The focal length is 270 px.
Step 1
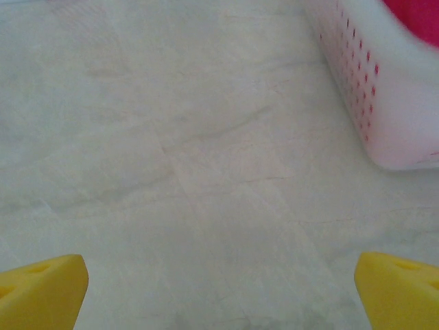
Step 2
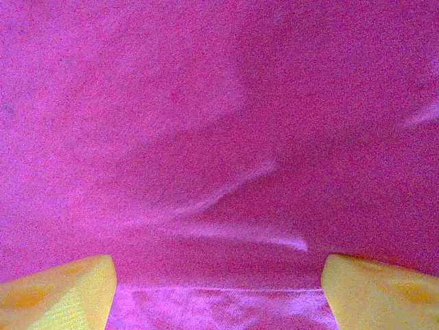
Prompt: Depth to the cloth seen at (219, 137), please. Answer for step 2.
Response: Around 87mm.

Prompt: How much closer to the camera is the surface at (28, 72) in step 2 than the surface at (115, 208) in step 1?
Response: 95mm.

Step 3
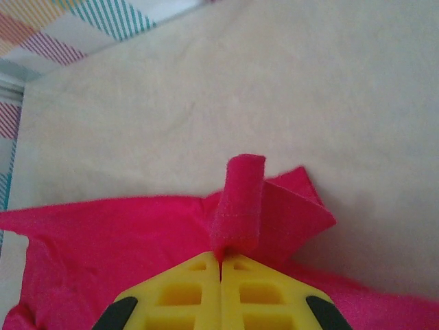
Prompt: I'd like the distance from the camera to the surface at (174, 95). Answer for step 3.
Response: Around 326mm.

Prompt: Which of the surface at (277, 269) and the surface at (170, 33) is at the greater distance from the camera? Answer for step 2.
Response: The surface at (277, 269).

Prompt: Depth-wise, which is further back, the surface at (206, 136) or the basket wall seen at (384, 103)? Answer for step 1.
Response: The surface at (206, 136).

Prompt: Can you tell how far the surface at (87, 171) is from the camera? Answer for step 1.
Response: Around 211mm.

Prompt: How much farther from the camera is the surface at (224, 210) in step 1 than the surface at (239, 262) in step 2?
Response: 75mm.

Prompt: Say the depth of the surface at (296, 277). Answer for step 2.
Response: Around 99mm.

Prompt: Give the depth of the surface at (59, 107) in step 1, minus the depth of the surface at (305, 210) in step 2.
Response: 172mm.

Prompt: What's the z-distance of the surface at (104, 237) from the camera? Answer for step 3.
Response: Around 363mm.

